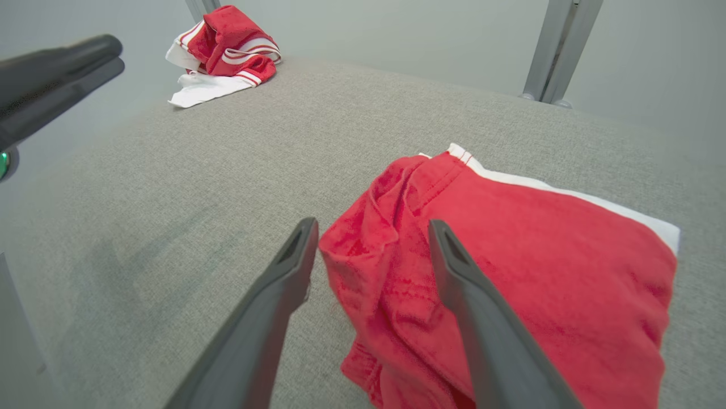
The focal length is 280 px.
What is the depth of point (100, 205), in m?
0.28
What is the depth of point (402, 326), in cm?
11.3
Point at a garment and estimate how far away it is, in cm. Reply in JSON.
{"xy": [225, 49], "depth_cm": 39.5}
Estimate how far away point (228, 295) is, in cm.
19.3
